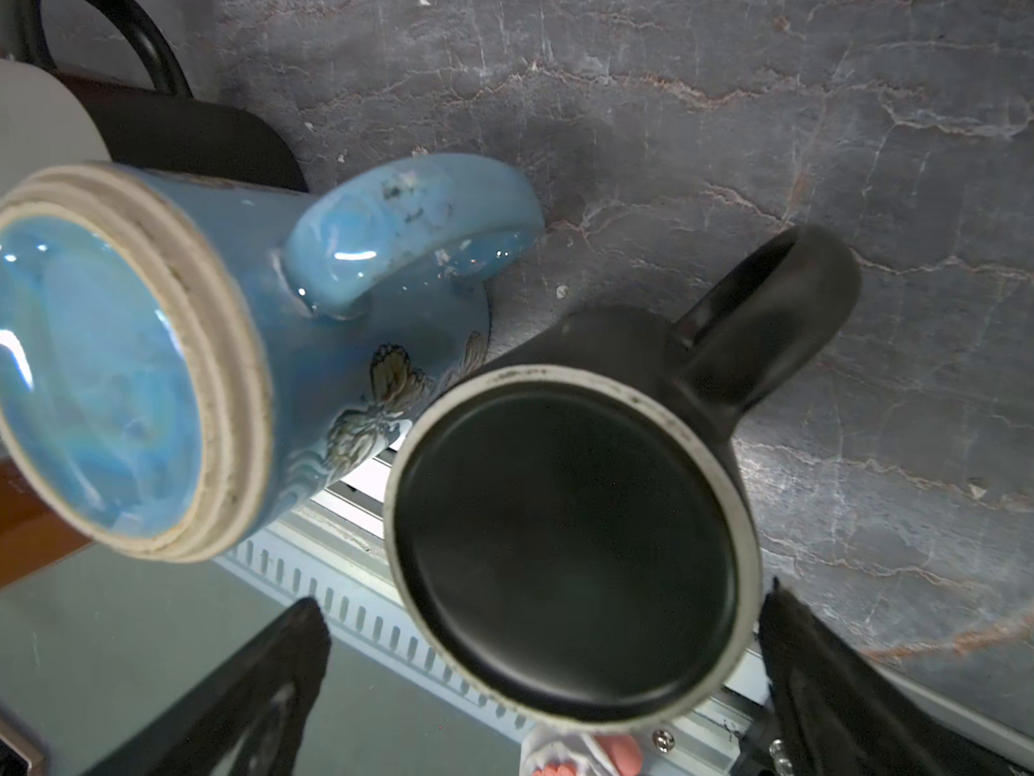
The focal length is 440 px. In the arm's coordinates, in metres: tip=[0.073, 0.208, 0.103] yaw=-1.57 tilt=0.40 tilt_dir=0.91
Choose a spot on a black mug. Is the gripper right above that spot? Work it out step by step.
Black mug: pixel (570, 551)
Going straight down, the gripper lands at: (540, 615)
Offset right in the picture ≈ 0.006 m
Offset up in the picture ≈ 0.016 m
Picture right, in the arm's axes = (cos(yaw), sin(yaw)) = (cos(-1.57), sin(-1.57)) = (0.001, -1.000)
Picture up, in the arm's axes = (-sin(yaw), cos(yaw)) = (1.000, 0.001)
Move = offset right × picture right + offset up × picture up = 0.006 × (0.001, -1.000) + 0.016 × (1.000, 0.001) = (0.016, -0.006) m
Target = tip + move = (0.073, 0.208) + (0.016, -0.006) = (0.089, 0.202) m
Length of the move = √(0.016² + (-0.006)²) = 0.017 m
Lined up (within 0.02 m)? 0.017 < 0.02, so yes
